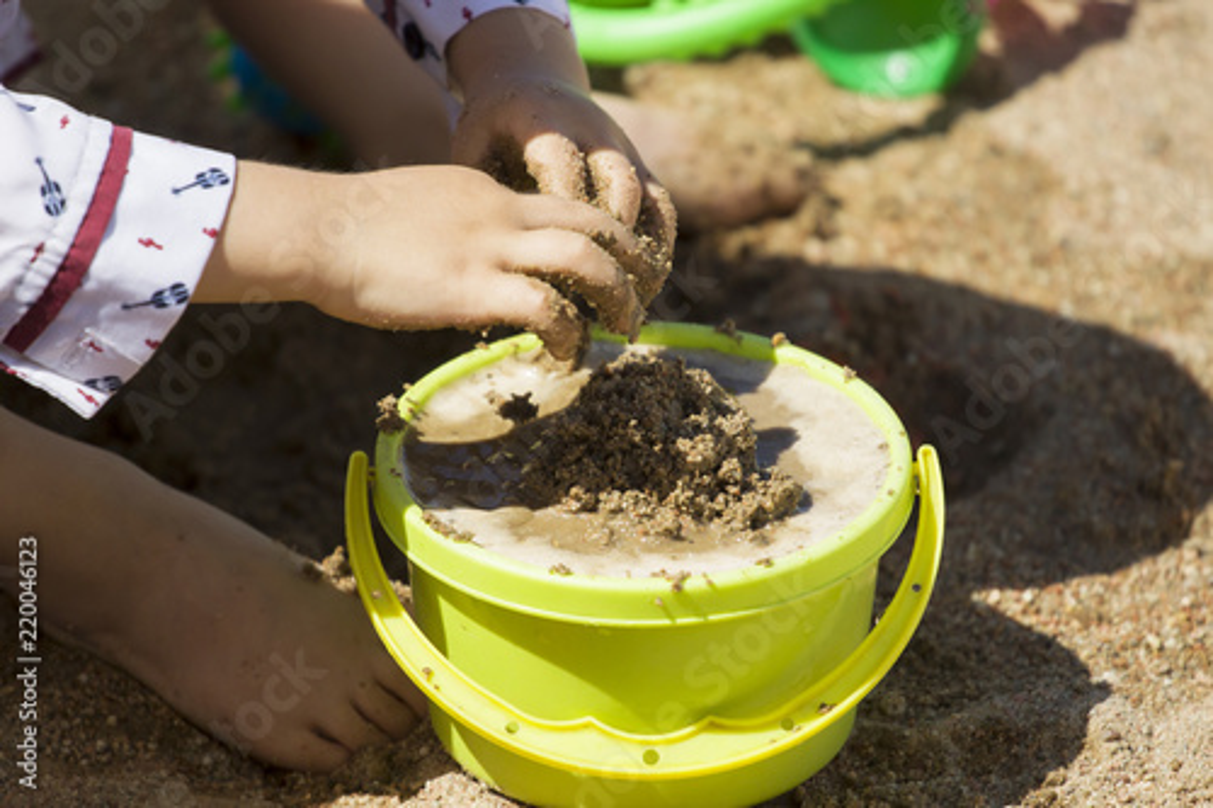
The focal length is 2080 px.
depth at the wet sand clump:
670 mm
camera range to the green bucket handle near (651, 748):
655 mm
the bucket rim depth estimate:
621 mm
